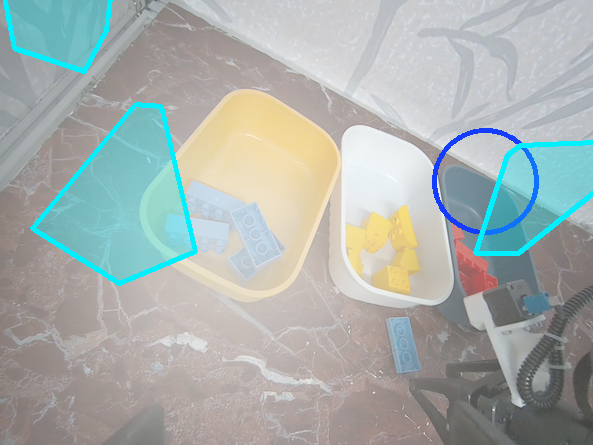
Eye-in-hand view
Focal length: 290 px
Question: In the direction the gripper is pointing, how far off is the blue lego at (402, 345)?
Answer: 22.5 centimeters

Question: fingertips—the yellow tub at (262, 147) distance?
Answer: 38.8 centimeters

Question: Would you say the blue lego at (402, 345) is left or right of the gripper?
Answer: right

